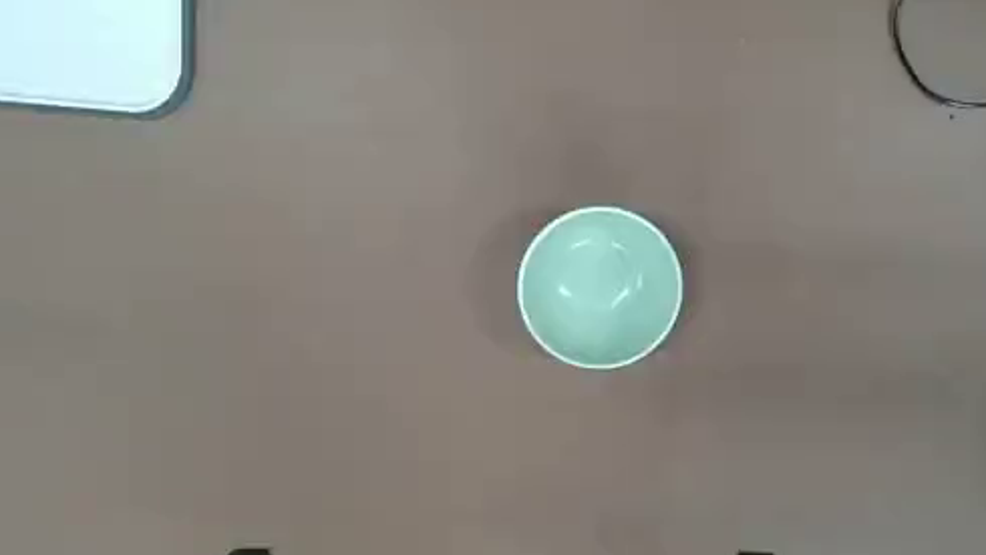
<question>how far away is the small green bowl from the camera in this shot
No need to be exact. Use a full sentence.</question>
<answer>The camera is separated from the small green bowl by 612mm.</answer>
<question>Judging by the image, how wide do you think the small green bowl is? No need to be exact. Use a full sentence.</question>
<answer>The small green bowl is approximately 123mm in width.</answer>
